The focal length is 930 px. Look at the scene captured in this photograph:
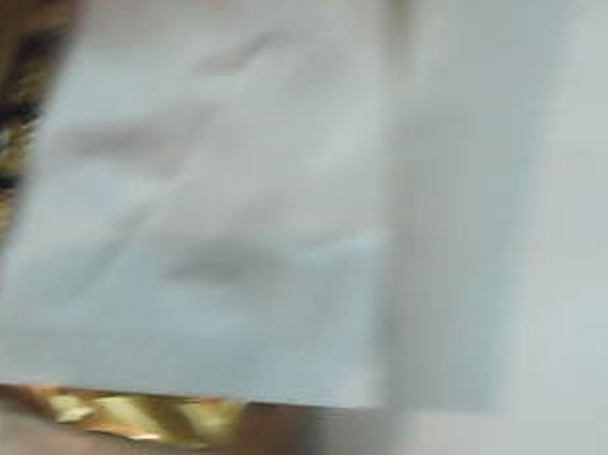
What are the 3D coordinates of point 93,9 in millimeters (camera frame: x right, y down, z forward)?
(-48, -50, 213)

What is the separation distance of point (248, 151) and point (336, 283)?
0.108ft

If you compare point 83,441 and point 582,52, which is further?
point 83,441

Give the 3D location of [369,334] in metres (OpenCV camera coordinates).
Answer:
(0.014, 0.022, 0.194)

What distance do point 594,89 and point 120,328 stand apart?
4.85 inches

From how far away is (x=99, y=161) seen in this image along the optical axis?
203mm

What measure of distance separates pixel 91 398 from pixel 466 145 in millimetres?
110

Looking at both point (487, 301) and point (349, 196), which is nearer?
point (349, 196)

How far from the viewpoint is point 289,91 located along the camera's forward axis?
19.3 centimetres

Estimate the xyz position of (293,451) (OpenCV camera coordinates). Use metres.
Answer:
(-0.003, 0.055, 0.230)

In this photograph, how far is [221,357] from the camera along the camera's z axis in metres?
0.19

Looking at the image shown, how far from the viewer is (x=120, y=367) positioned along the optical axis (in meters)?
0.19

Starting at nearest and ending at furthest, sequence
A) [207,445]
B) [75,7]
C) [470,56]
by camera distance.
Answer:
[207,445] → [75,7] → [470,56]

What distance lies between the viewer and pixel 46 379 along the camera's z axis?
19.5 centimetres

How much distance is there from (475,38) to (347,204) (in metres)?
0.07

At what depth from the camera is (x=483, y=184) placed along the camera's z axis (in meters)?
0.23

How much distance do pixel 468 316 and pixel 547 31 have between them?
72 mm

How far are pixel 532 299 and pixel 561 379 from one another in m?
0.02

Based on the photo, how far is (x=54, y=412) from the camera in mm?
196

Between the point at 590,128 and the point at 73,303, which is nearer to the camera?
the point at 73,303

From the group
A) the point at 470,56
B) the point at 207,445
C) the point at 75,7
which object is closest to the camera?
the point at 207,445

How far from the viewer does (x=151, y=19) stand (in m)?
0.21

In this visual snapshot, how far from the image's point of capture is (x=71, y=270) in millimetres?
200
